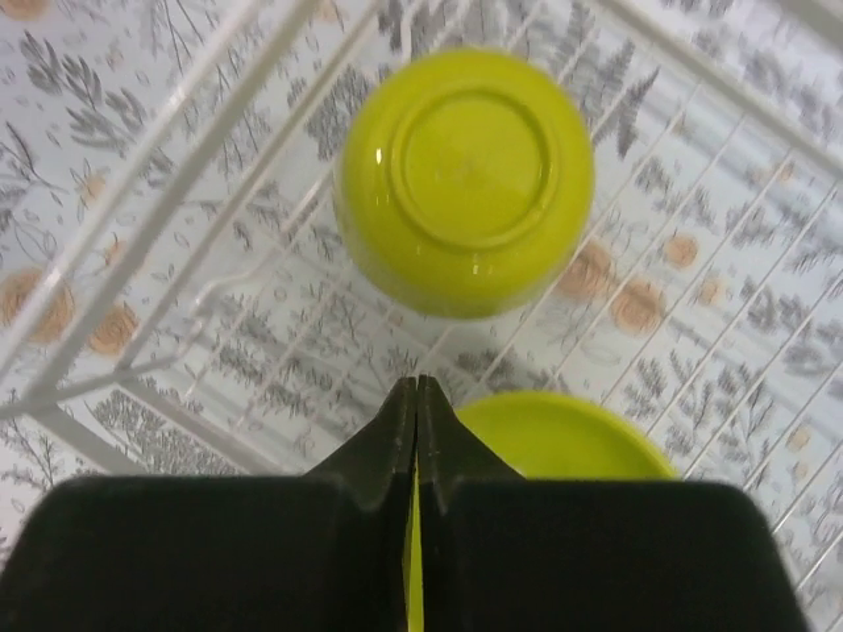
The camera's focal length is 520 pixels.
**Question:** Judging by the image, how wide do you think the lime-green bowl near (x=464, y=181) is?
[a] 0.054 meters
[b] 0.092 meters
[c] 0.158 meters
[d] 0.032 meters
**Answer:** b

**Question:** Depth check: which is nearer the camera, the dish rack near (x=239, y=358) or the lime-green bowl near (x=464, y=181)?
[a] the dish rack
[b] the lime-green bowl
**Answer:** b

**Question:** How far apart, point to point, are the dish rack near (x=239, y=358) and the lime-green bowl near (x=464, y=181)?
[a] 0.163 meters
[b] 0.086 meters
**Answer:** a

